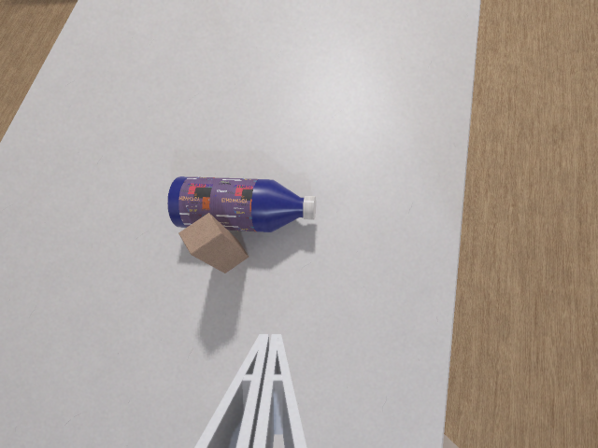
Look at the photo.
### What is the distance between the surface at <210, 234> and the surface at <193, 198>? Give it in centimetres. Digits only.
8.6

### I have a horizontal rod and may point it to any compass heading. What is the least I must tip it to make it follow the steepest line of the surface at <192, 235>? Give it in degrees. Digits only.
0

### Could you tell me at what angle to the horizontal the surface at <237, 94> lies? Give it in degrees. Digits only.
0

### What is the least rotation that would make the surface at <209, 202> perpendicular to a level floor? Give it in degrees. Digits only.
72

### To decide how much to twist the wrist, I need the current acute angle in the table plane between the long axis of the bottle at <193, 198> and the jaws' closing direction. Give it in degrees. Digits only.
6

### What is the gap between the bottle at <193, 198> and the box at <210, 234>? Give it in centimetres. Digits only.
0.5

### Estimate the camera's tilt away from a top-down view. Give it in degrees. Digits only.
20

